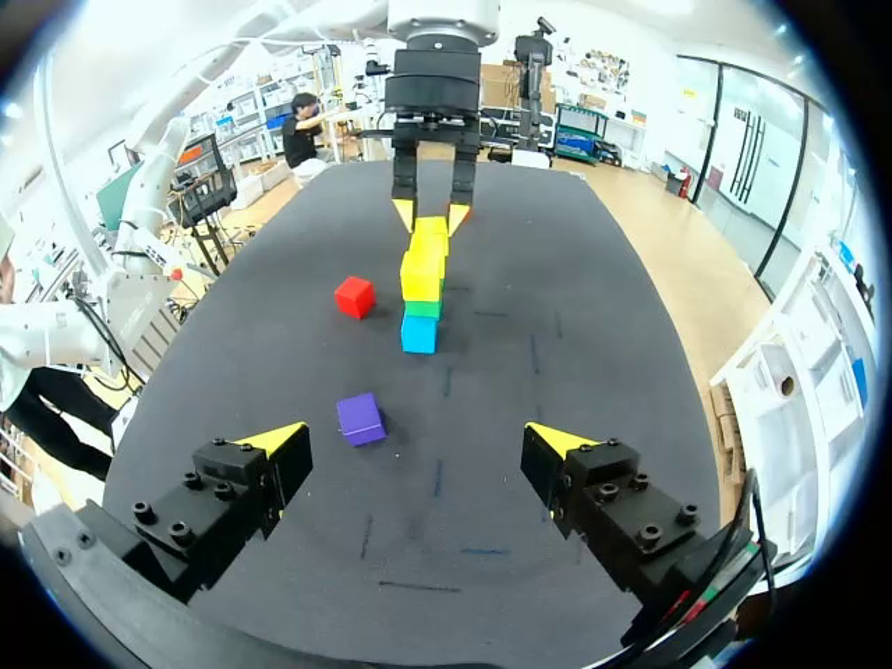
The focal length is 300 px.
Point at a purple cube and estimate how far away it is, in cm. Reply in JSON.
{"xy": [357, 411], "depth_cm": 21.2}
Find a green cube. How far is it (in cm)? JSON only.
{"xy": [428, 310], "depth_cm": 25.9}
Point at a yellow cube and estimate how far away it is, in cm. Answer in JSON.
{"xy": [420, 275], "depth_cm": 22.7}
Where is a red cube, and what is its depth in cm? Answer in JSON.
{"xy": [354, 296], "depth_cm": 29.8}
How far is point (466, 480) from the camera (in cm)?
20.1
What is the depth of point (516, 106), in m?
2.676
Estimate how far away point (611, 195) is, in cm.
233.3
